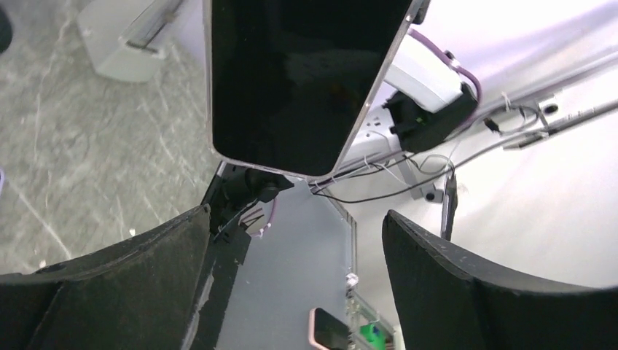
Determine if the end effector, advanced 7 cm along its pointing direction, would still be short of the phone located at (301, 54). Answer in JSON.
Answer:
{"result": false}
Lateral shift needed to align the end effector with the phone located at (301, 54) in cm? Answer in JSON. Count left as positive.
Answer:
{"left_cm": -0.3}
